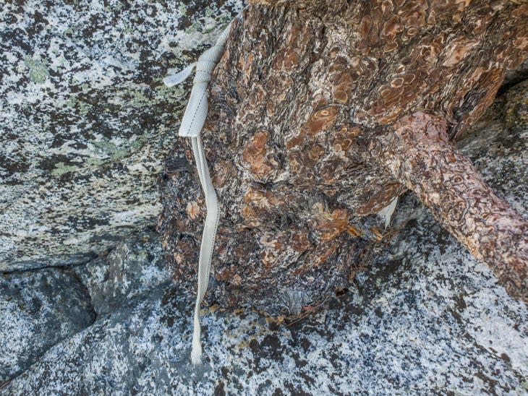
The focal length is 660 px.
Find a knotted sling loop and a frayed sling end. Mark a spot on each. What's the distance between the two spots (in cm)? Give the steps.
Knotted sling loop: at (201, 162), depth ≈ 78.0 cm
Frayed sling end: at (196, 342), depth ≈ 88.4 cm
Offset across the image ≈ 23.5 cm
Depth offset = 88.4 - 78.0 = 10.4 cm
Total distance = sqrt(offset across the image^2 + depth offset^2) = sqrt(23.5^2 + 10.4^2) = 25.7 cm
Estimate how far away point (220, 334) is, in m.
0.91
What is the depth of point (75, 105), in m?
0.81
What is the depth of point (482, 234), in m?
0.59
